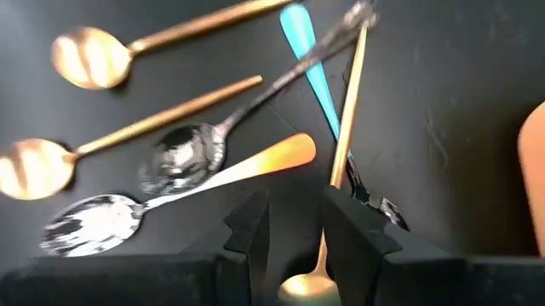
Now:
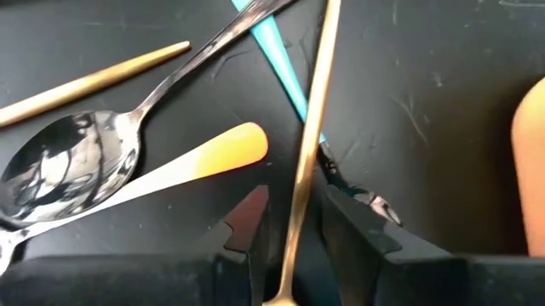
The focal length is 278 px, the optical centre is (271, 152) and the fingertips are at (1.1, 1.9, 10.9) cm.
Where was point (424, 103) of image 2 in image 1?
[442, 120]
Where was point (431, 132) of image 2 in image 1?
[447, 144]
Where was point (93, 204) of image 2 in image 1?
[194, 186]
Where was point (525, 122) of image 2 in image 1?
[530, 134]
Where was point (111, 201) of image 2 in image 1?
[205, 186]
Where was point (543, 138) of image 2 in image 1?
[541, 146]
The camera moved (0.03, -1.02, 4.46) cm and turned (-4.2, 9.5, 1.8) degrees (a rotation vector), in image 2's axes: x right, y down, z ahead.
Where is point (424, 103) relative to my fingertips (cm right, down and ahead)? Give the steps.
Same point in image 1: (442, 120)
Lens distortion: small
Corrected for the turn = (442, 120) rotated by (4.2, -9.5, -1.8) degrees = (384, 98)
Shift in x = 384 - 424 = -40 px
Pixels from centre = 384 - 271 = 113 px
Depth = (focal length * move right - pixels from centre * move ahead) / shift = (278 * 0.03 - 113 * 4.46) / (-40) = (8.34 - 503.98) / (-40) = -495.64 / (-40) = 12.4 cm
Right of the camera = (x - centre x) * depth / focal length = (424 - 271) * 12.4 / 278 = 6.8 cm
Down from the camera = (y - centre y) * depth / focal length = (103 - 152) * 12.4 / 278 = -2.2 cm
Offset = (right, down, depth) - fingertips = (6.8, -2.2, 12.4) - (1.1, 1.9, 10.9) = (5.7, -4.1, 1.5) cm
Is that point where the fingertips would close? no
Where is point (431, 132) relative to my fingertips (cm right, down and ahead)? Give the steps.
Same point in image 1: (447, 144)
Lens distortion: small
Corrected for the turn = (447, 144) rotated by (4.2, -9.5, -1.8) degrees = (388, 121)
Shift in x = 388 - 431 = -43 px
Pixels from centre = 388 - 271 = 117 px
Depth = (focal length * move right - pixels from centre * move ahead) / shift = (278 * 0.03 - 117 * 4.46) / (-43) = (8.34 - 521.82) / (-43) = -513.48 / (-43) = 11.9 cm
Right of the camera = (x - centre x) * depth / focal length = (431 - 271) * 11.9 / 278 = 6.8 cm
Down from the camera = (y - centre y) * depth / focal length = (132 - 152) * 11.9 / 278 = -0.9 cm
Offset = (right, down, depth) - fingertips = (6.8, -0.9, 11.9) - (1.1, 1.9, 10.9) = (5.7, -2.8, 1.0) cm
Is that point where the fingertips would close? no
